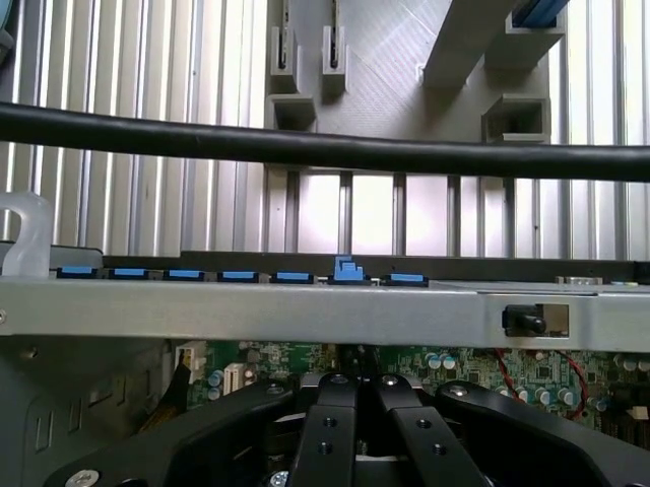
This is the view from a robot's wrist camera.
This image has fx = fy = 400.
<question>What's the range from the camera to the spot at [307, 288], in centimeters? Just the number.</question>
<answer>12.1</answer>
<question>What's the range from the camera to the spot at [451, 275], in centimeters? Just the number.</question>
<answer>27.1</answer>
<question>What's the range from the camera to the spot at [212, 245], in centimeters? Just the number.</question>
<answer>29.4</answer>
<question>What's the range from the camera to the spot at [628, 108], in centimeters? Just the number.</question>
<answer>29.1</answer>
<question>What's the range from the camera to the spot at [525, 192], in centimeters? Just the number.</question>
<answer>29.1</answer>
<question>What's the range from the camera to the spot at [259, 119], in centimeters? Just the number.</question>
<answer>29.8</answer>
